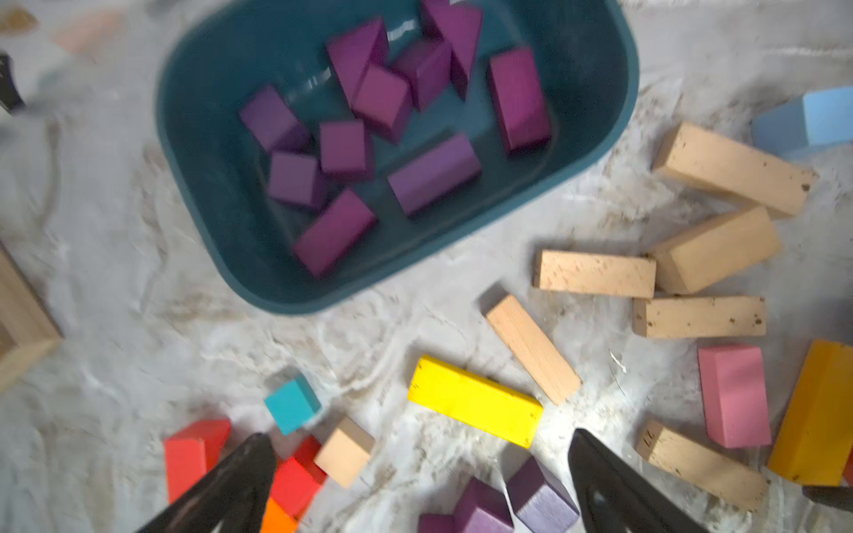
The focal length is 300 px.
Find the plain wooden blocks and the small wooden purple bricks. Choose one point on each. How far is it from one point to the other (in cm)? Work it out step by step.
Plain wooden blocks: at (595, 273), depth ≈ 20.6 cm
Small wooden purple bricks: at (433, 173), depth ≈ 20.4 cm
Gap in the image plane ≈ 12.8 cm
Depth gap = 20.6 - 20.4 = 0.2 cm
Distance = √(gap in the image plane² + depth gap²) = √(12.8² + 0.2²) = 12.8 cm
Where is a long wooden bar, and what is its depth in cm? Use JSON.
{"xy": [476, 401], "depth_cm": 21.0}
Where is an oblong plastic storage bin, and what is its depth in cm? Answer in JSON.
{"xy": [600, 69], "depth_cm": 17.4}
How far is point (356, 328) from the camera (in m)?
0.229
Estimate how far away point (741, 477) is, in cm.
20.1
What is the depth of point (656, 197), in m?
0.216
